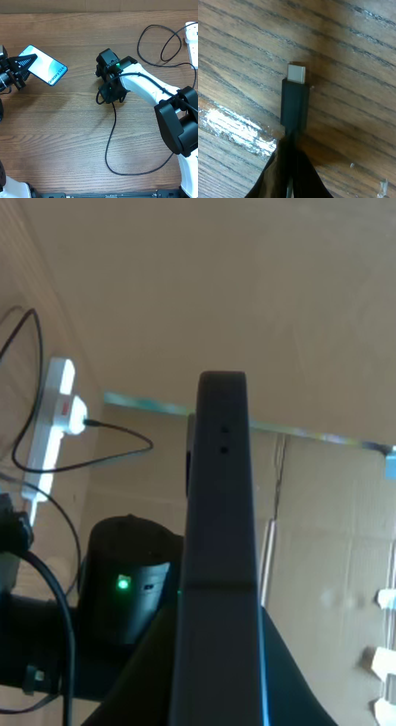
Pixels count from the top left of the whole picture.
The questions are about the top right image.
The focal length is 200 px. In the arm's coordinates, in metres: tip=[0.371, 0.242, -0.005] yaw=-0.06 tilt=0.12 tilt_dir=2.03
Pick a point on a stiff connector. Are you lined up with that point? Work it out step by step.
Stiff connector: pixel (296, 83)
Where the gripper would land: (294, 155)
Offset right in the image ≈ 0.000 m
Offset up in the image ≈ 0.038 m
Image right, in the arm's axes = (cos(yaw), sin(yaw)) = (cos(-0.06), sin(-0.06)) = (0.998, -0.060)
Image up, in the arm's axes = (-sin(yaw), cos(yaw)) = (0.060, 0.998)
Move = offset right × image right + offset up × image up = 0.000 × (0.998, -0.060) + 0.038 × (0.060, 0.998) = (0.002, 0.038) m
New position = tip + move = (0.371, 0.242) + (0.002, 0.038) = (0.373, 0.280) m
Length of the move = √(0.002² + 0.038²) = 0.038 m
Lined up (within 0.02 m)? 0.038 ≥ 0.02, so no
